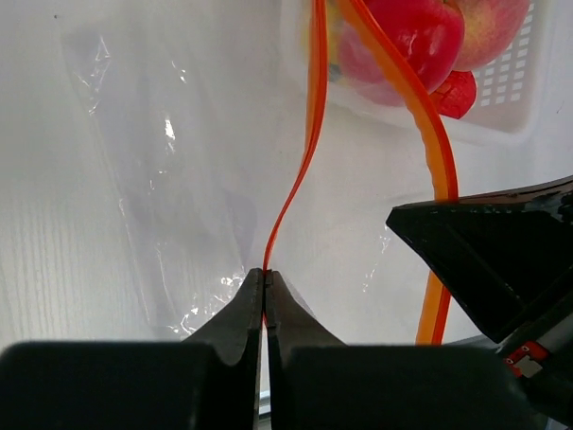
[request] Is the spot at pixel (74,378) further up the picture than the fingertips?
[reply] no
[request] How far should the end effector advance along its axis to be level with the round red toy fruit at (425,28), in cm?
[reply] 15.4
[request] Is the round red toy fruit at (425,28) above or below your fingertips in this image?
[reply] above
